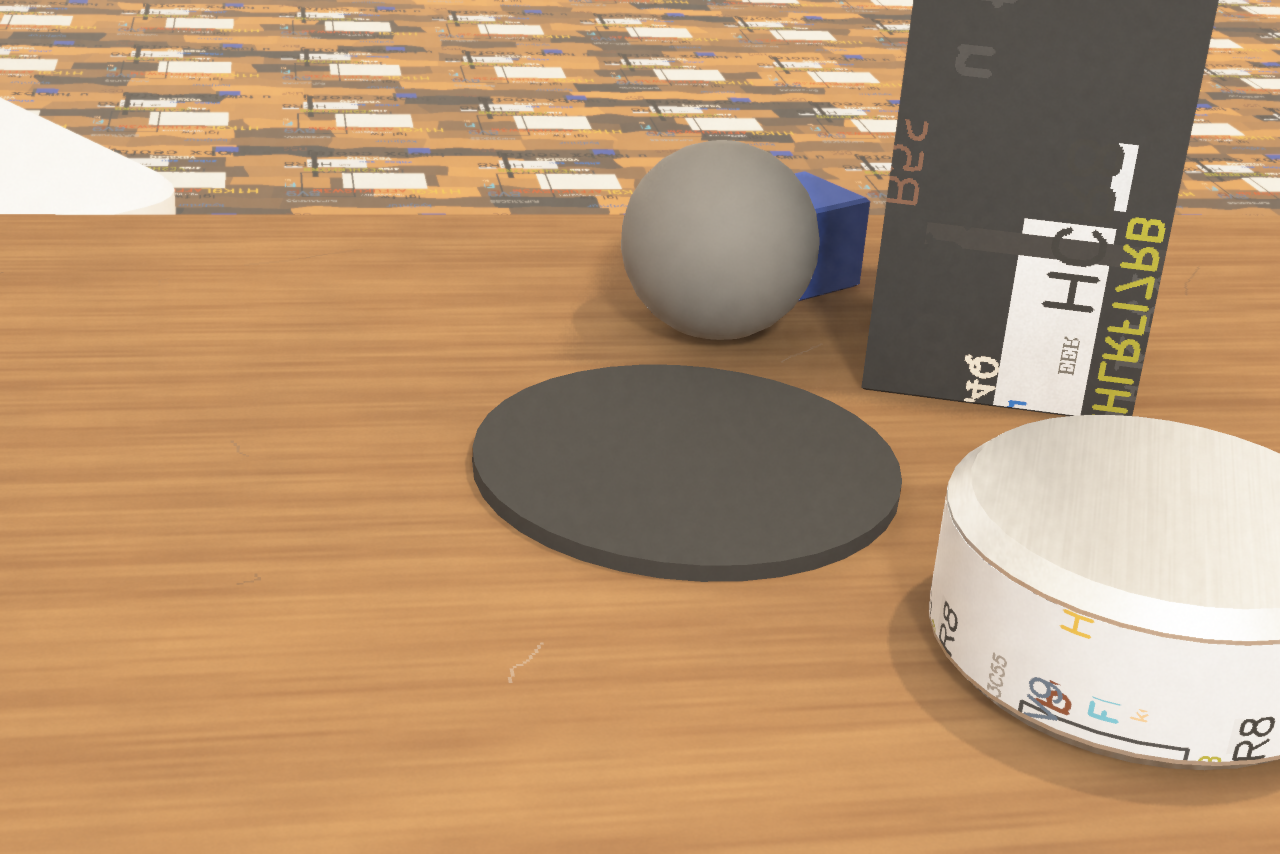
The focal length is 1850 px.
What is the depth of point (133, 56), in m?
3.177
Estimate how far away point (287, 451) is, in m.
0.429
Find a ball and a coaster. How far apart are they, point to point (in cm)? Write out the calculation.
Ball: pixel (720, 240), depth ≈ 46.9 cm
Coaster: pixel (686, 473), depth ≈ 42.4 cm
Offset in the image plane ≈ 5.9 cm
Depth offset = 46.9 − 42.4 = 4.5 cm
Straight-line distance = √(offset in the image plane² + depth offset²) = √(5.9² + 4.5²) = 7.4 cm
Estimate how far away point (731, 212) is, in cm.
46.9
